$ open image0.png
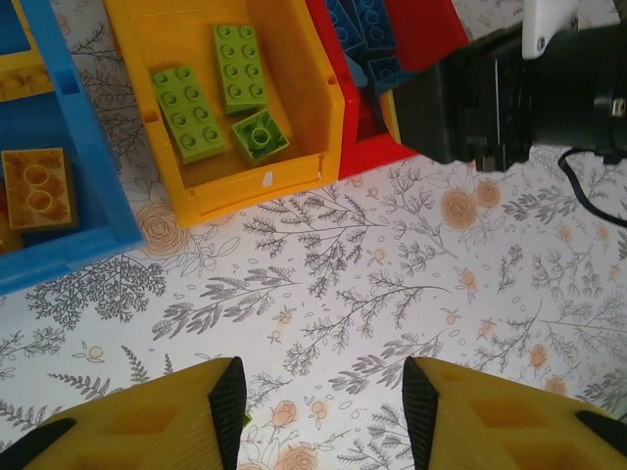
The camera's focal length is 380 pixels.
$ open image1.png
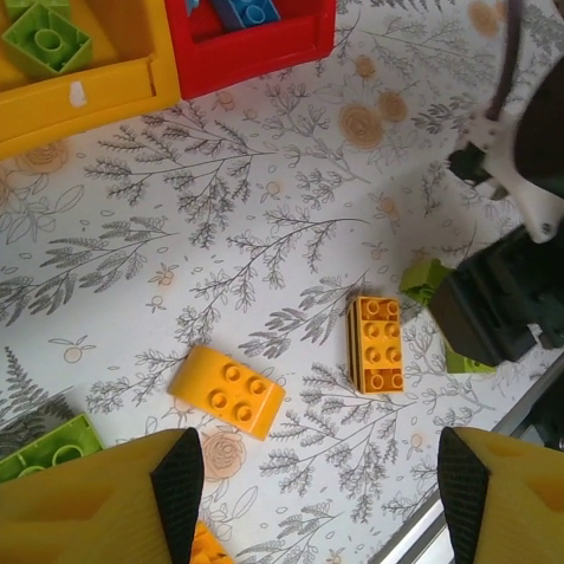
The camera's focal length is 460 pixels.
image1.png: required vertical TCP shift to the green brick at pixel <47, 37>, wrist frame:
8 cm up
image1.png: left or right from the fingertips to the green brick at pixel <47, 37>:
Left
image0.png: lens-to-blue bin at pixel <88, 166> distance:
17 cm
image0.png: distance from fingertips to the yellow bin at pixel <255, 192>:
19 cm
